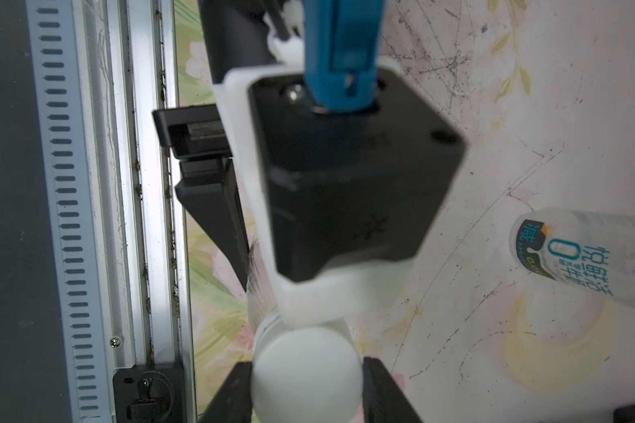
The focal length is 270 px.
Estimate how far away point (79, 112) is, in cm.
26.6
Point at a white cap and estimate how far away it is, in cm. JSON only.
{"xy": [306, 369], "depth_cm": 9.0}
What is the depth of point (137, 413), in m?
0.294
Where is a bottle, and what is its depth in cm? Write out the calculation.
Pixel: (620, 256)
Opposite edges: (601, 294), (609, 214)
Apparent span = sqrt((609 - 601)^2 + (294 - 214)^2) = 80 px
Actual span: about 6.9 cm
Depth = focal length * actual span / apparent span = 270 * 6.9 / 80 = 23.3 cm
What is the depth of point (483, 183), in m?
0.309
